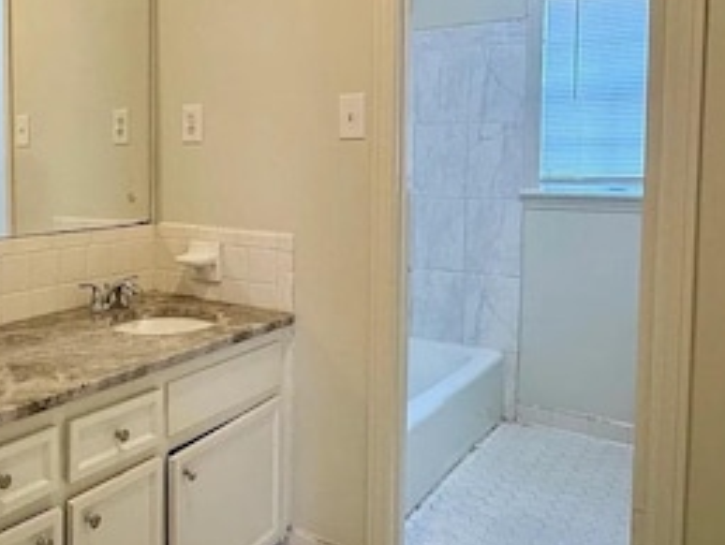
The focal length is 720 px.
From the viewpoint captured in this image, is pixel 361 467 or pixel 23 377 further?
pixel 361 467

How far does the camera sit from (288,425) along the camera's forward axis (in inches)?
88.0

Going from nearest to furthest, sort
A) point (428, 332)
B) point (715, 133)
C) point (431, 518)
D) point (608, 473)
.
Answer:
point (715, 133) < point (431, 518) < point (608, 473) < point (428, 332)

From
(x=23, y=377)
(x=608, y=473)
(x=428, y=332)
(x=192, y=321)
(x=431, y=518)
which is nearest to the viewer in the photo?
(x=23, y=377)

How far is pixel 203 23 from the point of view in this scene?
2.16 m

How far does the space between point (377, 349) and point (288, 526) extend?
661mm

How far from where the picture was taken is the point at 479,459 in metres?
3.28

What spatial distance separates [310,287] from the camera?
2156 mm

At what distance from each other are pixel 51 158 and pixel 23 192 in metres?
0.15

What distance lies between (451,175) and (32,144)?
7.60 feet

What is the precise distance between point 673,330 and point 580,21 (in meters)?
2.11

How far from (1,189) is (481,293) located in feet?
8.24

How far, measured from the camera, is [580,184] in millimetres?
3574

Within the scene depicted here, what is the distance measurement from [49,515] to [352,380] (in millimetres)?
977

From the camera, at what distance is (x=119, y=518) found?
1.57 metres

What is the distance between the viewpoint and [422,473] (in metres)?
2.87

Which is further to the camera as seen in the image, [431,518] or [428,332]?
[428,332]

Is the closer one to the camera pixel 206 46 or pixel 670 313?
pixel 670 313

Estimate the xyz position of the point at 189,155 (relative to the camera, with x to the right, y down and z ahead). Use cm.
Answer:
(-58, -38, 226)

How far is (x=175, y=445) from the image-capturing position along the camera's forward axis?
175 centimetres

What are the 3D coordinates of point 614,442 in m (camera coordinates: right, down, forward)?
(1.00, 0.70, 3.55)

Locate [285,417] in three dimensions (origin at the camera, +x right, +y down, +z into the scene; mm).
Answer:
(-260, 428, 2220)

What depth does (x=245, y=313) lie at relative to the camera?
2.15 m
